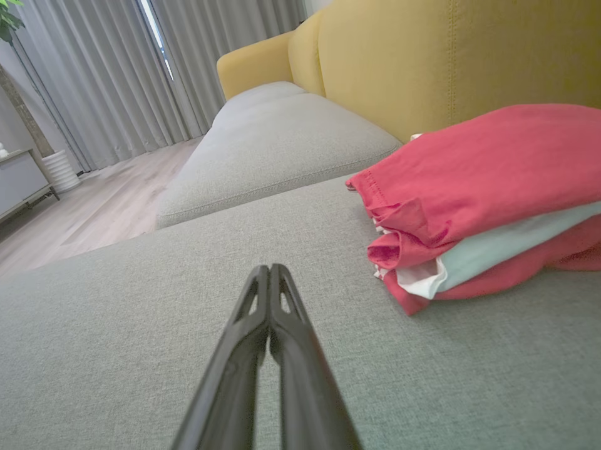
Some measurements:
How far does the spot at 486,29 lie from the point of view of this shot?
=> It's about 48.9cm away.
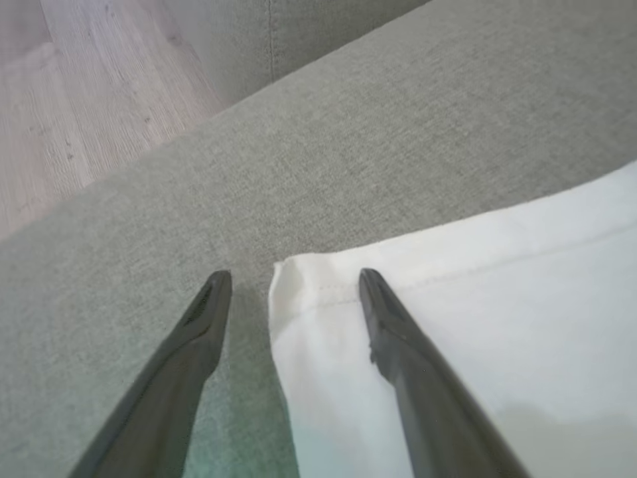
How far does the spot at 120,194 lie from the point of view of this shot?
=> It's about 14.5cm away.
